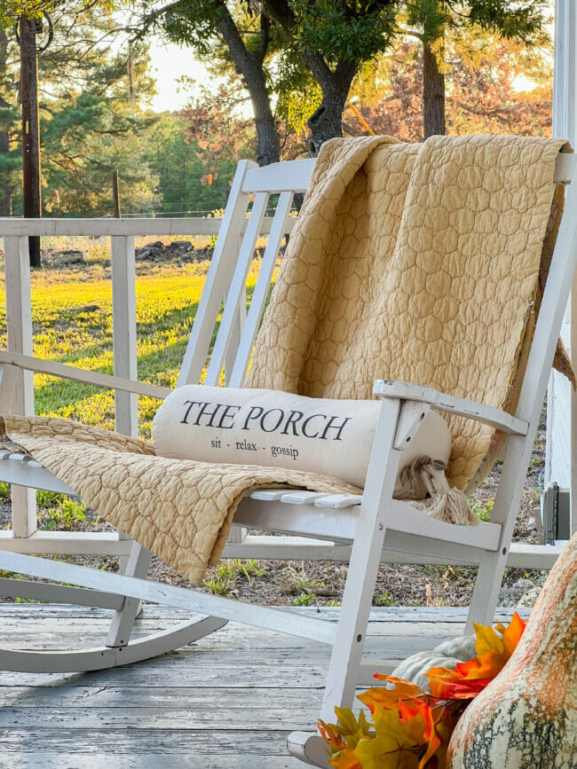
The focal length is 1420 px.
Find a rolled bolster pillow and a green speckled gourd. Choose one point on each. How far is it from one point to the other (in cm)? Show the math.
Rolled bolster pillow: at (283, 430), depth ≈ 259.6 cm
Green speckled gourd: at (436, 660), depth ≈ 216.3 cm
Gap across the image ≈ 41.0 cm
Depth gap = 259.6 - 216.3 = 43.3 cm
Distance = √(gap across the image² + depth gap²) = √(41.0² + 43.3²) = 59.6 cm
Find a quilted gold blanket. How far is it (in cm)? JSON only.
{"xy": [415, 274], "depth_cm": 279.4}
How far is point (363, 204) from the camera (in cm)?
301.6
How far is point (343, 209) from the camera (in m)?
3.026
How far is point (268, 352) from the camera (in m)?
2.983
